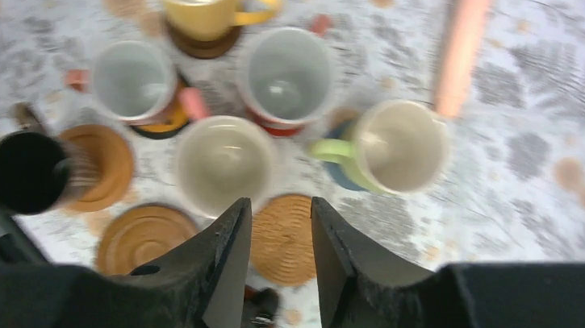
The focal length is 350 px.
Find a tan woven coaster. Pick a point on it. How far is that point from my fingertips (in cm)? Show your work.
Where the fingertips would meet: at (280, 204), depth ≈ 14.9 cm
Tan woven coaster: at (282, 257), depth ≈ 37.6 cm
Forward = object depth − fingertip depth = 37.6 − 14.9 = 22.7 cm
Right of the fingertips ≈ 0.1 cm
Down from the fingertips ≈ 8.6 cm
Straight-line distance = √(forward² + right² + down²) = √(22.7² + 0.1² + 8.6²) = 24.3 cm
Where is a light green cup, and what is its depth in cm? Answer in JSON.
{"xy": [389, 151], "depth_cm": 39.6}
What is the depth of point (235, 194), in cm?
36.5
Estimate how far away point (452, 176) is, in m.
0.409
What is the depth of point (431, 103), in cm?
41.1
